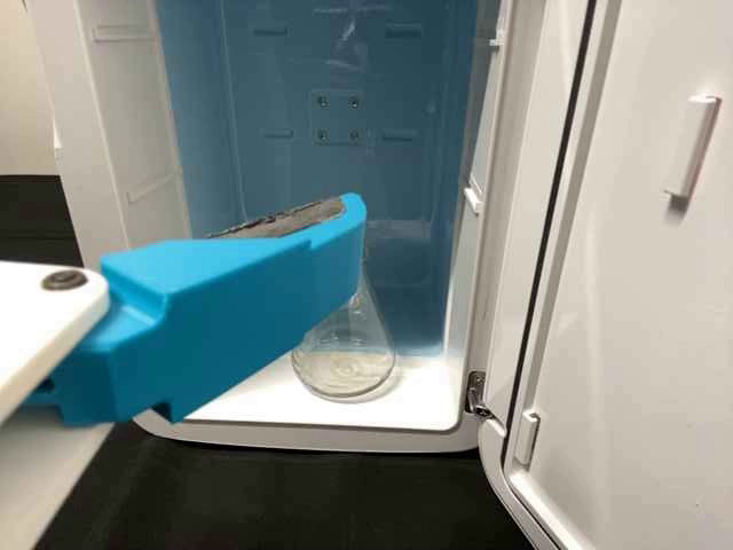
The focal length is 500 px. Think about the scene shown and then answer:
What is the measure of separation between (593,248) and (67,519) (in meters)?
0.348

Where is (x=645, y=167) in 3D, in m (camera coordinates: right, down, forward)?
(0.110, -0.042, 0.196)

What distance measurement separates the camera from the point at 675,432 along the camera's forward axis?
0.658ft

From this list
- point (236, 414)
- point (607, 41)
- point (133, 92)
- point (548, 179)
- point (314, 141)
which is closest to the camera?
point (607, 41)

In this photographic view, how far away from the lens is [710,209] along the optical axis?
17.5 cm

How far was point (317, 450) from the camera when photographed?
0.368 m

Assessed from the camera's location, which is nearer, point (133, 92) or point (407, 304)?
point (133, 92)

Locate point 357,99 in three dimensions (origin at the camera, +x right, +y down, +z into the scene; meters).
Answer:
(-0.003, -0.156, 0.442)

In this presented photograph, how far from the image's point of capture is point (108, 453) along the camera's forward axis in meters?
0.367

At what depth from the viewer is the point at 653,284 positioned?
0.200 meters

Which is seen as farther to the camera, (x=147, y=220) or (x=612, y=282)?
(x=147, y=220)

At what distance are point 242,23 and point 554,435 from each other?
385 mm

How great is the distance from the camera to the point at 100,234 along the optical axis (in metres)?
0.298

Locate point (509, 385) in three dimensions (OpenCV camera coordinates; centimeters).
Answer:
(8.6, 6.4, 29.4)

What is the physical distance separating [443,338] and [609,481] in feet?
0.622

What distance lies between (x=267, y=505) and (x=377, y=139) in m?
0.314

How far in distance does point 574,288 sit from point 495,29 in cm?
14.2

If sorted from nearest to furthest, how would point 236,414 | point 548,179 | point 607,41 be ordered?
point 607,41, point 548,179, point 236,414

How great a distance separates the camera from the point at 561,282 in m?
0.246

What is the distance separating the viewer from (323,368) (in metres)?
0.409

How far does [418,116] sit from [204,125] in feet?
0.601

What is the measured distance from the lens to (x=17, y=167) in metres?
0.866

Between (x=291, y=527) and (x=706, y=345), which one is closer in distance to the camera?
(x=706, y=345)
